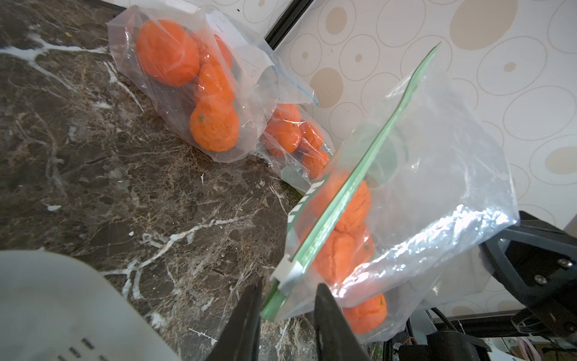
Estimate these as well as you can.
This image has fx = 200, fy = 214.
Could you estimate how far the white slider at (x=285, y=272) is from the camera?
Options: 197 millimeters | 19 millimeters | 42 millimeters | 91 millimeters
91 millimeters
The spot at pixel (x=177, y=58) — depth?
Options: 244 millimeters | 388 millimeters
244 millimeters
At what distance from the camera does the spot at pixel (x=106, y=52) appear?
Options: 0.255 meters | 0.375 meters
0.255 meters
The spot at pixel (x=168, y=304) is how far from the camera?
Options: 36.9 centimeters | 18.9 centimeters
18.9 centimeters
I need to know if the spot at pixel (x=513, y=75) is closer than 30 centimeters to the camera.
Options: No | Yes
No
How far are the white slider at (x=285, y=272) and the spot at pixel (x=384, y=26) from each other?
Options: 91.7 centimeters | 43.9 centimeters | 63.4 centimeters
63.4 centimeters
